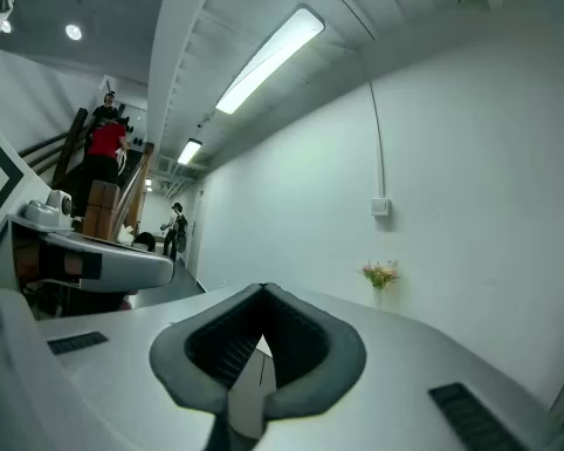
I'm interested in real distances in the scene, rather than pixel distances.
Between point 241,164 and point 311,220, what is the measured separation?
1530 millimetres

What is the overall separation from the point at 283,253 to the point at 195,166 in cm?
340.5

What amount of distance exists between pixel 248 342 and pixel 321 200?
3.763ft

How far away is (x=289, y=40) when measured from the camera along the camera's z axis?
691mm

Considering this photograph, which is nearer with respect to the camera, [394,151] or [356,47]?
[394,151]

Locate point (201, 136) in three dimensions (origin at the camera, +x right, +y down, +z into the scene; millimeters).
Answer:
(-1426, -1575, 2708)

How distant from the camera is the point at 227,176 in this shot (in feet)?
8.698

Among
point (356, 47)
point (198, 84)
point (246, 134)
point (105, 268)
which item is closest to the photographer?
point (105, 268)

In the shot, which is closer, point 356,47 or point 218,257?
point 356,47

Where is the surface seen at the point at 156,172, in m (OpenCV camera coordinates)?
(-3.353, -1.338, 3.895)

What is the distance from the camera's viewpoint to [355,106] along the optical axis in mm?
995

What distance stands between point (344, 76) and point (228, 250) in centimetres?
222.3

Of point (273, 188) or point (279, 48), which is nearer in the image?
point (279, 48)

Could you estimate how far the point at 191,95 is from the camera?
1628 millimetres

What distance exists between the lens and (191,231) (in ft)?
13.730

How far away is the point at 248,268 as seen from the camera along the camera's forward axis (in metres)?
1.802

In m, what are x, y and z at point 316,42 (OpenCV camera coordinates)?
(0.310, -1.384, 0.941)

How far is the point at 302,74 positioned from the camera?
1.299m

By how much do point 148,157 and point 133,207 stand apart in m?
0.959

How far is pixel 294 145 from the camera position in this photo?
1.456 metres

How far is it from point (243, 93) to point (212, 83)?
691 millimetres

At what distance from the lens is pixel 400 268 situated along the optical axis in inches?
30.26

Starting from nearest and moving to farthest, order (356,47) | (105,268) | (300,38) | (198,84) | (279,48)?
(105,268)
(300,38)
(279,48)
(356,47)
(198,84)
